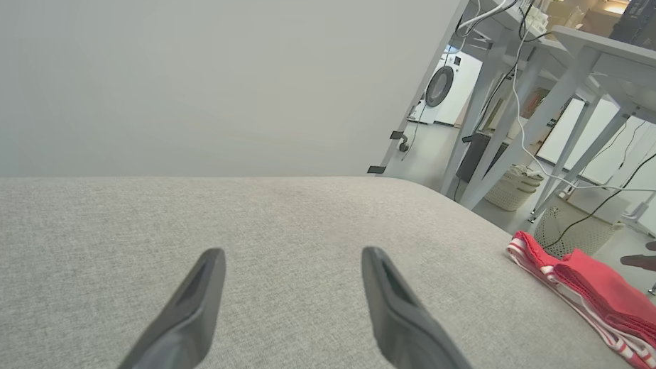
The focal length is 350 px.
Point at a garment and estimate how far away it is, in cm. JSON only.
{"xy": [607, 304], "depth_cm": 33.4}
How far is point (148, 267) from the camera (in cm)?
21.0
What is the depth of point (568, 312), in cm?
34.9
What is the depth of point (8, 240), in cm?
19.7
